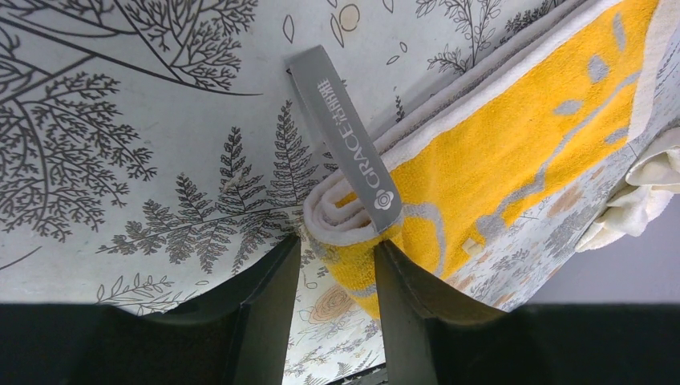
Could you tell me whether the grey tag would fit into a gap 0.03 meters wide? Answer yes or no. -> yes
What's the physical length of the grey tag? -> 0.063 meters
